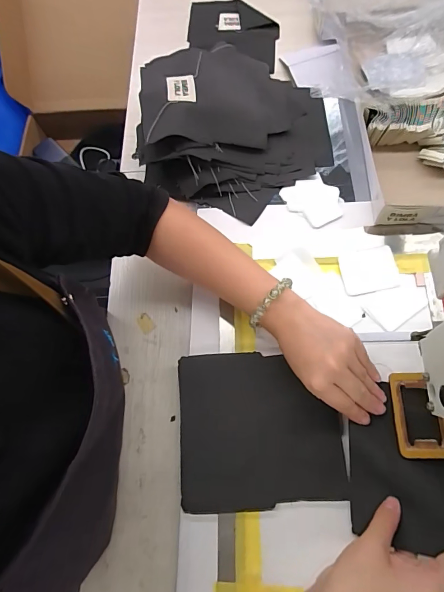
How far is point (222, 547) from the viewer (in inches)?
13.87

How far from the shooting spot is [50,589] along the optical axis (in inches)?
10.12

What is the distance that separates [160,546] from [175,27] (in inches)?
29.61

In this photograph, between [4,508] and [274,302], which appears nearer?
[4,508]

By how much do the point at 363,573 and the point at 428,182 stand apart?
0.44 meters

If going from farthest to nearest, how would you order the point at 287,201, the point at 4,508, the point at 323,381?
the point at 287,201, the point at 323,381, the point at 4,508

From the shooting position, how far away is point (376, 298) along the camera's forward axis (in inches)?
16.29

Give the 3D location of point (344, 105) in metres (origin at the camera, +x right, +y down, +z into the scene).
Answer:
(0.171, -0.266, 0.498)

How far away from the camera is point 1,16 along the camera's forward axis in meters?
0.78

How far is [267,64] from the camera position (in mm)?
558

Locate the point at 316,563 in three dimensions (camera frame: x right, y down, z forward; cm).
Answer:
(9.1, 25.6, 34.2)

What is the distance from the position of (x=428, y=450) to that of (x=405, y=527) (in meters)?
0.07

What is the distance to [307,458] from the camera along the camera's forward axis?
360 millimetres

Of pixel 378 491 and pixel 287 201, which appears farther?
pixel 287 201

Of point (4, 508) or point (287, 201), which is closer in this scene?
point (4, 508)

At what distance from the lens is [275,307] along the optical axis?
1.183 ft

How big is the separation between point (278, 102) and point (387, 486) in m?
0.49

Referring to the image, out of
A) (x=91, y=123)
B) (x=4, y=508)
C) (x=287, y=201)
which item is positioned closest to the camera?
(x=4, y=508)

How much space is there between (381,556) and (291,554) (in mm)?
92

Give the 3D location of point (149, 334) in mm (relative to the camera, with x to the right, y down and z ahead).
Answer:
(-92, 48, 448)

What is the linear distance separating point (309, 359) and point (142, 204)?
220 millimetres

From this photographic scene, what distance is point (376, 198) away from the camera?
45.0 centimetres

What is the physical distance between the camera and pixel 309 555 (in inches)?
13.58
